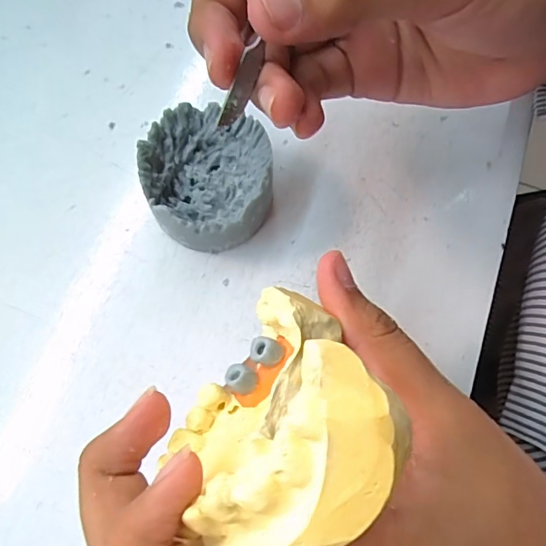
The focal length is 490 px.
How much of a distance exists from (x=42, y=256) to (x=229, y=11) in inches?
4.63

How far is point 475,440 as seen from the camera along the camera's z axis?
0.400 feet

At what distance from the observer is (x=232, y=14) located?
0.136 meters

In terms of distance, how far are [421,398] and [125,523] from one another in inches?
3.01

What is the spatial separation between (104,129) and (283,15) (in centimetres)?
11.7

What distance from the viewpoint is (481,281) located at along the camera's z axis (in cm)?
19.6

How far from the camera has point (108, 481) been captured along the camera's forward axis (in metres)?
0.112

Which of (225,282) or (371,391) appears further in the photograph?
(225,282)

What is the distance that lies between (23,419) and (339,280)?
0.127m

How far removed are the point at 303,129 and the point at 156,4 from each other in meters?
0.147

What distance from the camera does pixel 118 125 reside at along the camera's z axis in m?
0.212

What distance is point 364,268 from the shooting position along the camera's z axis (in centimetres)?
19.4

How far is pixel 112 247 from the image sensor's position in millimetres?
195

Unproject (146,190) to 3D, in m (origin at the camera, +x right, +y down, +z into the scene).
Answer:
(-0.047, -0.031, 0.181)

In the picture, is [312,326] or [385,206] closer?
[312,326]

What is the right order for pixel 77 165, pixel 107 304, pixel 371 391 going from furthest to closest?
1. pixel 77 165
2. pixel 107 304
3. pixel 371 391

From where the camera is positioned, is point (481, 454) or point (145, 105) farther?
point (145, 105)

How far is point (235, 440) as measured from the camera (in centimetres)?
12.2

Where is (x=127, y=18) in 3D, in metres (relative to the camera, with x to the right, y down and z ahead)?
(-0.068, -0.120, 0.228)

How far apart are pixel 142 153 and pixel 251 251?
5.6cm

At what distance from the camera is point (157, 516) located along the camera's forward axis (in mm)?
91

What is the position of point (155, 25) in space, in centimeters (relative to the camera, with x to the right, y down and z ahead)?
(-5.6, -11.7, 23.0)

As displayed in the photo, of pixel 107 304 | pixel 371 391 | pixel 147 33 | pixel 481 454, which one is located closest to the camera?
pixel 371 391
